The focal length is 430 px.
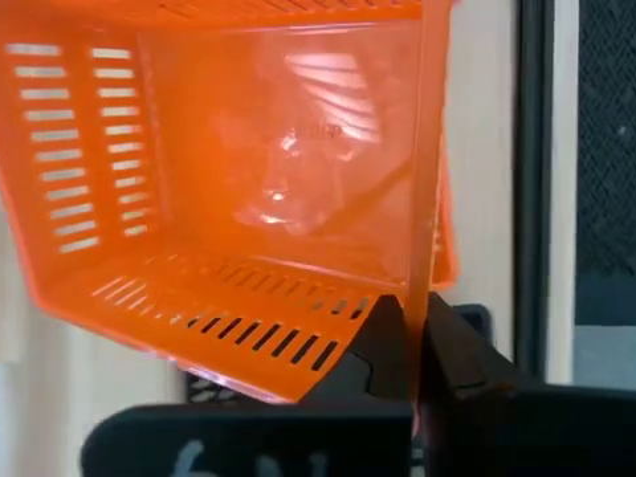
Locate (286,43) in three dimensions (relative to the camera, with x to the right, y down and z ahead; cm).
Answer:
(-1.3, -8.2, 18.1)

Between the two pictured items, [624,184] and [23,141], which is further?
[624,184]

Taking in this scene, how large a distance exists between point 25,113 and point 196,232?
0.268 ft

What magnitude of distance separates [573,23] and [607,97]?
32.3 cm

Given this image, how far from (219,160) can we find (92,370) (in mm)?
218

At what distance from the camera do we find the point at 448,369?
0.07 meters

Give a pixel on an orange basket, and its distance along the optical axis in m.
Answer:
[228,172], 0.204 m

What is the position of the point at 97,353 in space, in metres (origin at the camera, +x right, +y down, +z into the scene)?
(-0.162, 0.085, 0.328)

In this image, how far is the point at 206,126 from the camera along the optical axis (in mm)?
204

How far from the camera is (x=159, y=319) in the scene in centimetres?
16.2

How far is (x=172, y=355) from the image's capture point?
144mm

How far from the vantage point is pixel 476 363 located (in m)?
0.07

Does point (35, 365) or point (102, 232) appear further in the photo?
point (35, 365)

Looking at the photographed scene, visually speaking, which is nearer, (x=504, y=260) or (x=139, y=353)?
(x=504, y=260)

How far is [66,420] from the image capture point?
328mm

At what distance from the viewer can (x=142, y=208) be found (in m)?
0.21

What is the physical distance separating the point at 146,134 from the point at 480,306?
8.30 inches

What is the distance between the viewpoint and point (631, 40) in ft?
1.79
